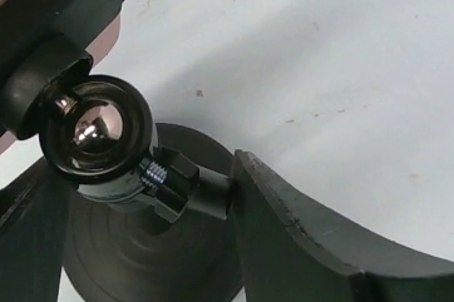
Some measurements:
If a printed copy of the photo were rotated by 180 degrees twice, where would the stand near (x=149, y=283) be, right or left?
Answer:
left
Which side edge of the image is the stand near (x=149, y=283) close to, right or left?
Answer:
left
